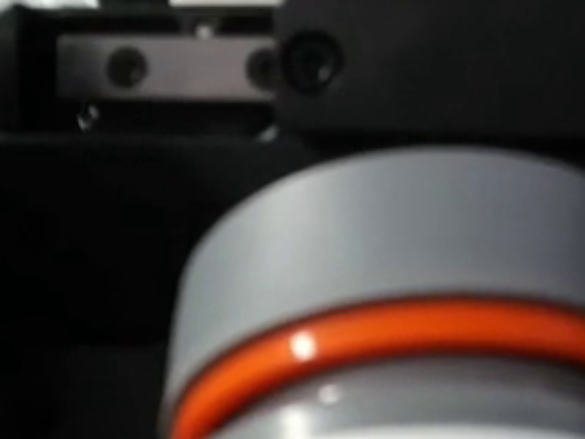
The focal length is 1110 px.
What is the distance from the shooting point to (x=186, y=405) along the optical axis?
0.09m

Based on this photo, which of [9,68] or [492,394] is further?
[9,68]

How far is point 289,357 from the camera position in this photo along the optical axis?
80 mm

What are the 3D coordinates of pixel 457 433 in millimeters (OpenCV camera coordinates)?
(11, 14, 70)

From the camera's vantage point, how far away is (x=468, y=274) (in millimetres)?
80

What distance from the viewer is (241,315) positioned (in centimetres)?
8.5

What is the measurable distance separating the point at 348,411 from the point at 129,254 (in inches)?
3.21

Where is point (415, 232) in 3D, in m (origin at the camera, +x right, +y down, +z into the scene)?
(0.009, 0.001, 0.082)

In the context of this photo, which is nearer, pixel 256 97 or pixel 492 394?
pixel 492 394

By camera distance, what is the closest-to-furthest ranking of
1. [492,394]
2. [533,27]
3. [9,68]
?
[492,394] → [533,27] → [9,68]

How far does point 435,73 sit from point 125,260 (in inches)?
1.91

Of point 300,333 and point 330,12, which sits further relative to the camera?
point 330,12

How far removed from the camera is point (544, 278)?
0.263 ft

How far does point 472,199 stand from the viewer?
8.4 centimetres

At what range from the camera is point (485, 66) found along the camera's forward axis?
0.443 ft

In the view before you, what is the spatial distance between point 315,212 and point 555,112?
5.7 centimetres

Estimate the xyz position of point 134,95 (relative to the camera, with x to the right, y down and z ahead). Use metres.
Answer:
(-0.022, -0.017, 0.155)

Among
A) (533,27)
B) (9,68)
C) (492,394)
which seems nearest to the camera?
(492,394)

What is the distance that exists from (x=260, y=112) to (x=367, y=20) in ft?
0.08

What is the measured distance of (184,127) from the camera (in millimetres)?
159

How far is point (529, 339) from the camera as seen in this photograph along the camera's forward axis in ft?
0.25

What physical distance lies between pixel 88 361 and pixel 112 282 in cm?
1.2
